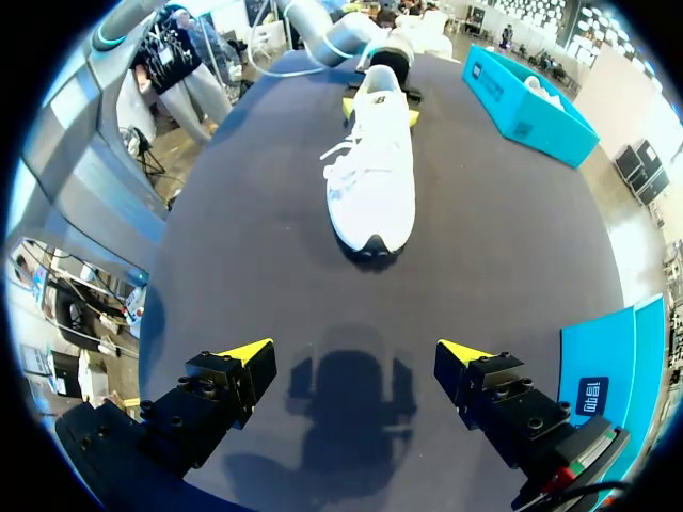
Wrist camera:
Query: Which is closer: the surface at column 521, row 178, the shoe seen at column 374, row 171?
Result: shoe seen at column 374, row 171
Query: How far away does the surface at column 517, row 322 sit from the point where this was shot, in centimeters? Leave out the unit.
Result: 22.9
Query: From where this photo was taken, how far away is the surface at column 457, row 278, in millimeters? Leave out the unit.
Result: 251
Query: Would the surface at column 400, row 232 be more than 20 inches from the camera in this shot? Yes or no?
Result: no
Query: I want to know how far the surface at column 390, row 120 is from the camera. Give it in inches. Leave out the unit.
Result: 8.7
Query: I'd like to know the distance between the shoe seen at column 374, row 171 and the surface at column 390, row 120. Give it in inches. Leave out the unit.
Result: 3.0
